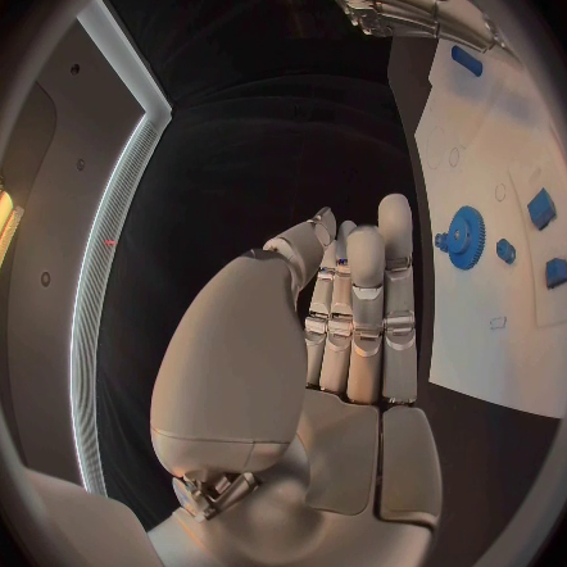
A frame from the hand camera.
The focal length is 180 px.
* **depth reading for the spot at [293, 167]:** 63.8 centimeters
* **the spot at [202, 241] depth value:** 69.0 centimeters
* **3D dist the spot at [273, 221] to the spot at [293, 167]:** 20.7 centimeters
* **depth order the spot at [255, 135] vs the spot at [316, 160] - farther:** the spot at [255, 135]
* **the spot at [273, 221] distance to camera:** 61.3 centimeters
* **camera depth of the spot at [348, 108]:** 62.8 centimeters
